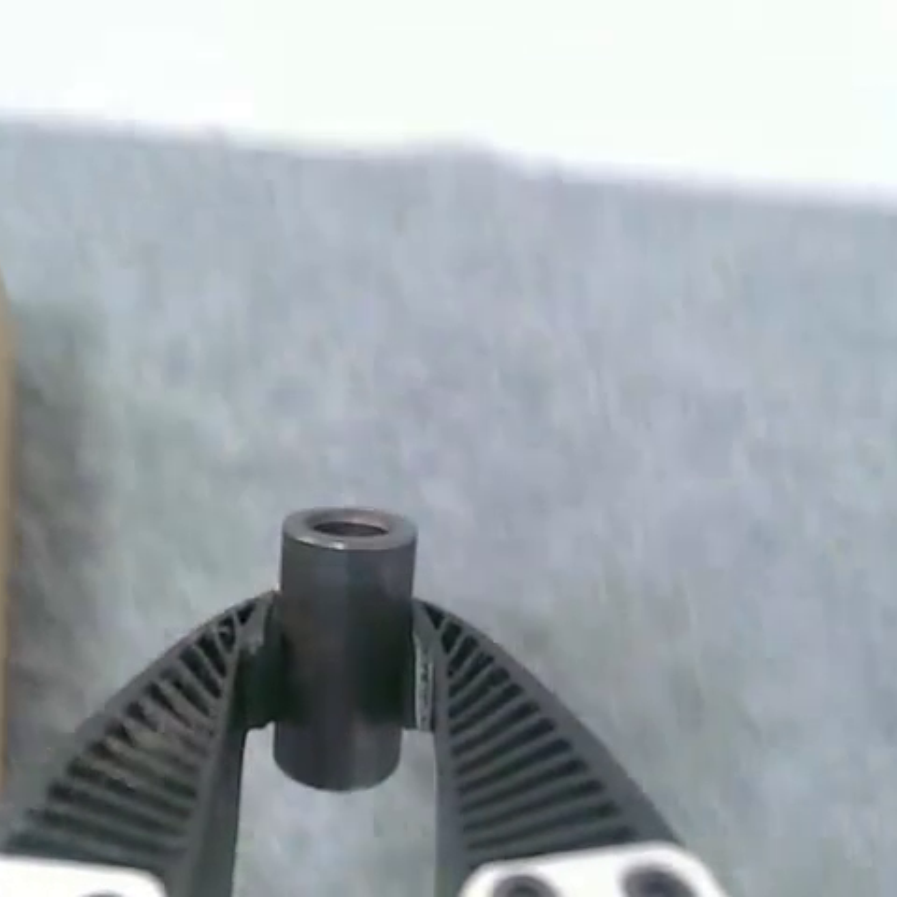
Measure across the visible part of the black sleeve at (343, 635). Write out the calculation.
Actual size ≈ 4.1 cm
Endpoints: (342, 791), (345, 509)
Size in pixels = sqrt((345 - 342)^2 + (791 - 509)^2) = 282 px
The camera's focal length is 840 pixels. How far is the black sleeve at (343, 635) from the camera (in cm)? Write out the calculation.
Distance from the camera = focal length * actual size / size in pixels = 840 * 4.1 / 282 = 12.2 cm
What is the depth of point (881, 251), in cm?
45.3
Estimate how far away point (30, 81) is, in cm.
41.4
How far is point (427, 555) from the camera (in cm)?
28.6
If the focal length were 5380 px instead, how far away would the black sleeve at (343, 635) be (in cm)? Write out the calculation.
Distance from the camera = focal length * actual size / size in pixels = 5380 * 4.1 / 282 = 78.2 cm
